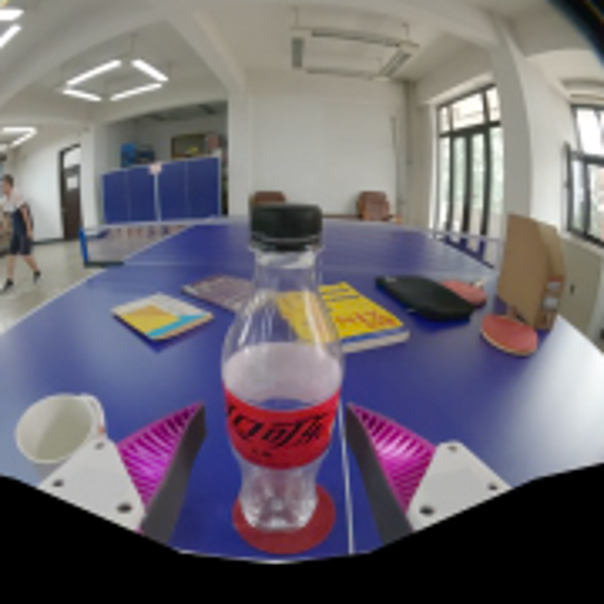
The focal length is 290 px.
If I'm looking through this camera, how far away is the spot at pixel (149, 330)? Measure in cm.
Approximately 48.6 cm

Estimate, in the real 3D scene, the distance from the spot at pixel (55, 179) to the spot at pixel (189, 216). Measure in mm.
Approximately 4607 mm

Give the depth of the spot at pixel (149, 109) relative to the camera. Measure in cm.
Approximately 479.0 cm

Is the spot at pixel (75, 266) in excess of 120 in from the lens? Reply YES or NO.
YES

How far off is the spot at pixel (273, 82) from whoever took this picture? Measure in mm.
Approximately 4819 mm

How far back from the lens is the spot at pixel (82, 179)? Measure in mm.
Approximately 5221 mm

